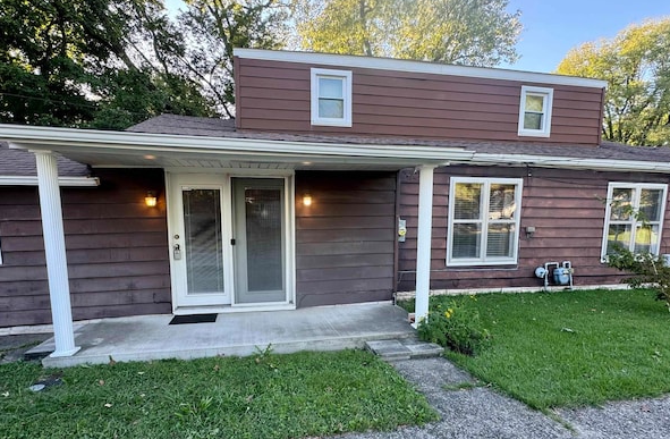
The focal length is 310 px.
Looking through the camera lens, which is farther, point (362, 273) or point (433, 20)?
point (433, 20)

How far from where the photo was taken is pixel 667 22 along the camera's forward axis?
1260 centimetres

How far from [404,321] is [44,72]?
12139 millimetres

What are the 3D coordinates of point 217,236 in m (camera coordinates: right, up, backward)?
(-1.70, -0.25, -4.34)

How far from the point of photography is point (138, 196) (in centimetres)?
396

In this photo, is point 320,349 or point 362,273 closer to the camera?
point 320,349

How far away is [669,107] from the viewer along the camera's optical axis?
13087mm

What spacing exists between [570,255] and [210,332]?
6.18 meters

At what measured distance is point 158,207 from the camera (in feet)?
13.2

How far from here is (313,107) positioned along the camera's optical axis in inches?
216

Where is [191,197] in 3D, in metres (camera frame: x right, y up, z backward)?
(-2.02, 0.30, -4.23)

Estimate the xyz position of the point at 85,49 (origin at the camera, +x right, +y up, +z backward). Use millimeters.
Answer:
(-7830, 5325, -9422)

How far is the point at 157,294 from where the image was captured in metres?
4.09

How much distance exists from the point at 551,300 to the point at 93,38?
13809 mm

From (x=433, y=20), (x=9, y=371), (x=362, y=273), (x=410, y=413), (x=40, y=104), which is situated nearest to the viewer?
(x=410, y=413)

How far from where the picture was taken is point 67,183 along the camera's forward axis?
363 centimetres

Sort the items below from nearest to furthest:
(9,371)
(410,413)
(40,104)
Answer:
(410,413)
(9,371)
(40,104)

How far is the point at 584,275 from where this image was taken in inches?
228

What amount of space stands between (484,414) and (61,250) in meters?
4.01

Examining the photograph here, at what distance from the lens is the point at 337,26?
38.1ft

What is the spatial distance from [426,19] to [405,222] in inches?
387

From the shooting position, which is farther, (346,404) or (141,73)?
(141,73)

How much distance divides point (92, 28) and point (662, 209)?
49.0 ft
